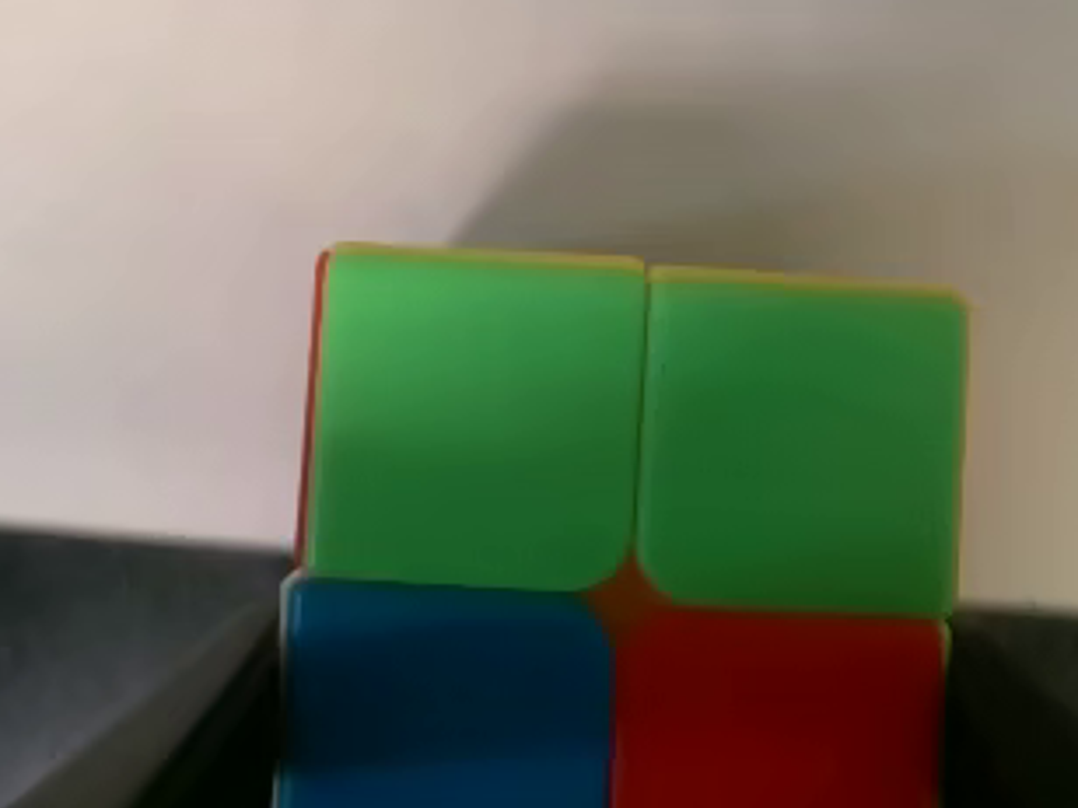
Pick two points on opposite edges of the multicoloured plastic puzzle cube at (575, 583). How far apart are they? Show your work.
Physical size ≈ 4.9 cm
Edge pixels: (304, 570), (950, 602)
Size in the image = √((950 − 304)² + (602 − 570)²) = 647 px
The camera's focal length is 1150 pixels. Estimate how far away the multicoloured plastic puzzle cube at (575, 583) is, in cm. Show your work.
Distance = focal length × physical size ÷ size in the image = 1150 × 4.9 ÷ 647 = 8.7 cm
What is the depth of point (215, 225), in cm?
14.7
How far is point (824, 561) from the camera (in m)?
0.09
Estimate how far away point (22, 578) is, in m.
0.22
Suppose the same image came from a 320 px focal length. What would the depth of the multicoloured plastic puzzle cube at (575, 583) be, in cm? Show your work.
Distance = focal length × physical size ÷ size in the image = 320 × 4.9 ÷ 647 = 2.4 cm
